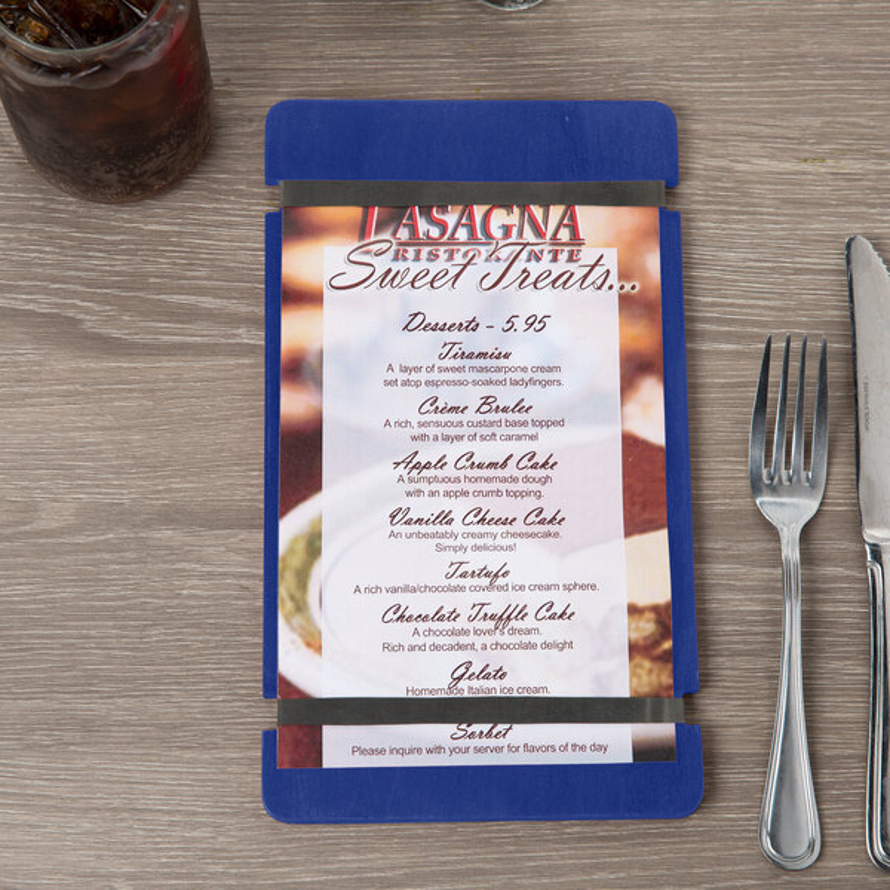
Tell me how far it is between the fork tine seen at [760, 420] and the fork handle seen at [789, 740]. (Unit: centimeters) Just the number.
11.6
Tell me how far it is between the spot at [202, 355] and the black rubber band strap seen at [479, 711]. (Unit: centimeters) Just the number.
16.5
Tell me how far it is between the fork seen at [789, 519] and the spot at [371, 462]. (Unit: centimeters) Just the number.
15.4
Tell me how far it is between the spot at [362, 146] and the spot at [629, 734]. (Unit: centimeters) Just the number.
23.9
